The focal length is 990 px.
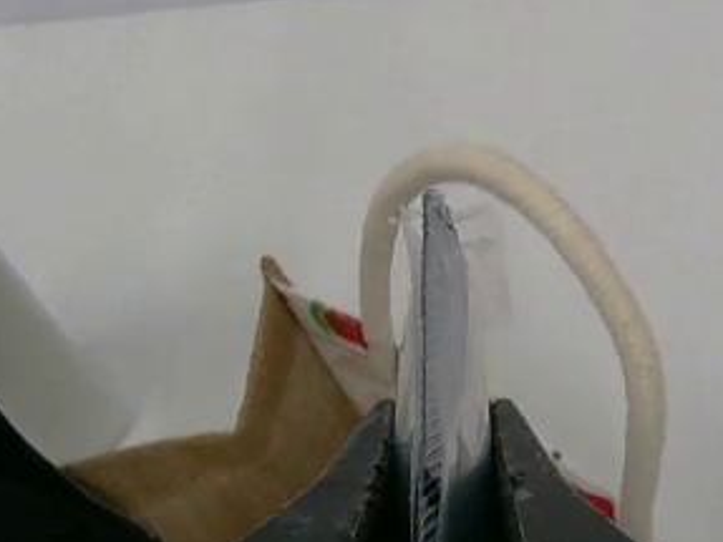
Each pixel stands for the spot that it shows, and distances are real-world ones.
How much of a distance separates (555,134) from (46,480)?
37.3cm

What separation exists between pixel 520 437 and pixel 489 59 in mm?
538

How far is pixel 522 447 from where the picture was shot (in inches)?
4.76

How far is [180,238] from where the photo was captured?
592 mm

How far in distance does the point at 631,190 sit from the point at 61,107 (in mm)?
382

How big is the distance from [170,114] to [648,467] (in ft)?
1.588

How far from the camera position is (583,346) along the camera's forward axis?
1.624 ft

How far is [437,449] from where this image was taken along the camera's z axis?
105mm

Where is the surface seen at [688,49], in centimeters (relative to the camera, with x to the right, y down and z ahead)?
(20.8, -14.1, 61.1)

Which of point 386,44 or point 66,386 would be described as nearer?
point 66,386

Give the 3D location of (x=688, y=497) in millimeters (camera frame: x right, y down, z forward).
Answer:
(150, 104, 437)

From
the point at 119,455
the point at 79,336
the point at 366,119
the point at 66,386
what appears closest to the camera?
the point at 119,455

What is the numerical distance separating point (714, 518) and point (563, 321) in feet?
0.418

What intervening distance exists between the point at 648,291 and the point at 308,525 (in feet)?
1.442

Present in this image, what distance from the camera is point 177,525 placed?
351mm

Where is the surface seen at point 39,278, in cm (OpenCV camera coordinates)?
(-18.5, 0.5, 59.3)

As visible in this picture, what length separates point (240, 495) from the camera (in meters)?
0.363

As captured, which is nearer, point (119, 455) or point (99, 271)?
point (119, 455)

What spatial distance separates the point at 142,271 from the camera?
0.582 m

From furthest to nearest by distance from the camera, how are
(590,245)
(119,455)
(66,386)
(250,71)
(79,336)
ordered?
1. (250,71)
2. (79,336)
3. (66,386)
4. (119,455)
5. (590,245)

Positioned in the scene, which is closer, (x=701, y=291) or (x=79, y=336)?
(x=701, y=291)

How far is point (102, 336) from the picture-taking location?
55.8cm

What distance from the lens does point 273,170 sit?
2.005 feet
